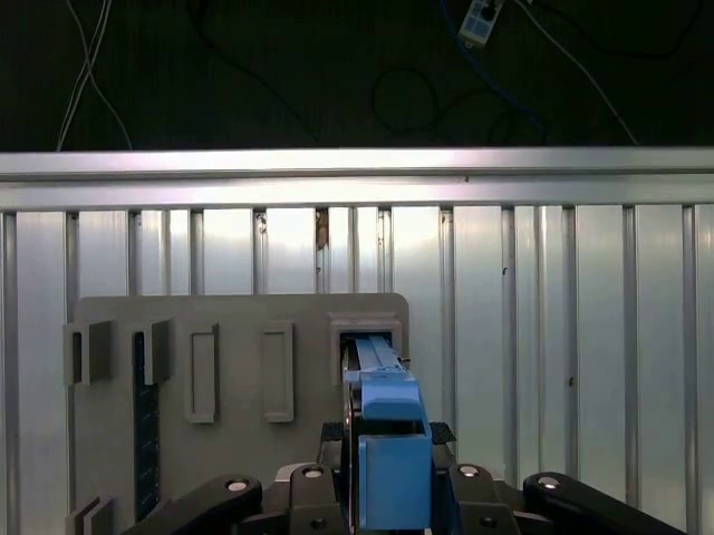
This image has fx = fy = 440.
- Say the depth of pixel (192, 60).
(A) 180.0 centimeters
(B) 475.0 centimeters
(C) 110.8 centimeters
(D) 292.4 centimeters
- C
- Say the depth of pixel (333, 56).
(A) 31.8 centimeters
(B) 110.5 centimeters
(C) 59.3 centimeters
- B
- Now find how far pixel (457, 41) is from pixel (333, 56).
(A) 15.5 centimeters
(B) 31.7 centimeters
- B
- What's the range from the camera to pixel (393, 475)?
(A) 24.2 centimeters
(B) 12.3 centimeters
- B
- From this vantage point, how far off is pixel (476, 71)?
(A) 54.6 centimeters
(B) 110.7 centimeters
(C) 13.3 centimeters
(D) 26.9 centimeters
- B
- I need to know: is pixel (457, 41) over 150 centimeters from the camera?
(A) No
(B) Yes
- A
